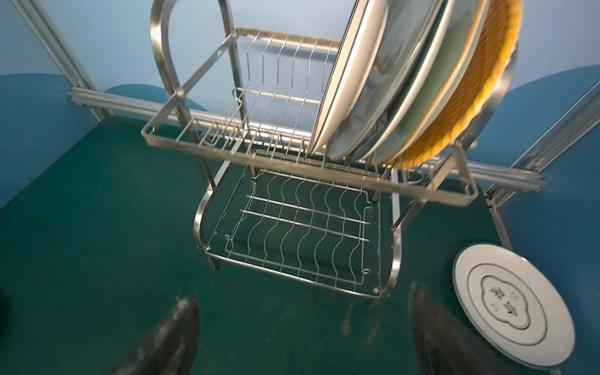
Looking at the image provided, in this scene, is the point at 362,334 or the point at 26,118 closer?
the point at 362,334

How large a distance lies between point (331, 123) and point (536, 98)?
525 millimetres

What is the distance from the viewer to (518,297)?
1.518 feet

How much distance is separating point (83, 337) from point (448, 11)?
62.8cm

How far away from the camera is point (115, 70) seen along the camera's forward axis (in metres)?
0.619

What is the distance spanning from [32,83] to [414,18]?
2.847 ft

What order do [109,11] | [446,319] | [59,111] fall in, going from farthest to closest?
[59,111] > [109,11] > [446,319]

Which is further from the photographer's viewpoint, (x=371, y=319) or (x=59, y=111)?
(x=59, y=111)

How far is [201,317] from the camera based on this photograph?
0.425 metres

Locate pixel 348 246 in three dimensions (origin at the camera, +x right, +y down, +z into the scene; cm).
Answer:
(10.6, 11.8, 51.1)

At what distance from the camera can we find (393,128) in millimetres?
178

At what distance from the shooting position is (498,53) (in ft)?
0.536

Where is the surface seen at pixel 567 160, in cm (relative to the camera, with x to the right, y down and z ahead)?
(55.2, -5.2, 47.7)

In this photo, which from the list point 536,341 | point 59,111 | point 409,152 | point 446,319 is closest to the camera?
point 446,319

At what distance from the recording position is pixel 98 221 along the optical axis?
521 millimetres

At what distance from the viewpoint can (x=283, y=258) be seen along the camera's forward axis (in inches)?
19.31

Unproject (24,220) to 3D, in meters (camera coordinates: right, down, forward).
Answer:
(-0.618, 0.069, 0.516)

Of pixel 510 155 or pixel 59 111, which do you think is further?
pixel 59 111

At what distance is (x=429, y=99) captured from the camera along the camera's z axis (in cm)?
16.5

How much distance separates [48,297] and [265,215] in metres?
0.417

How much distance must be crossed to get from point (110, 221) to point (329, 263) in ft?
1.635

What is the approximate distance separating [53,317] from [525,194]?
3.282 ft

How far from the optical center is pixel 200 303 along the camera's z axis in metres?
0.436
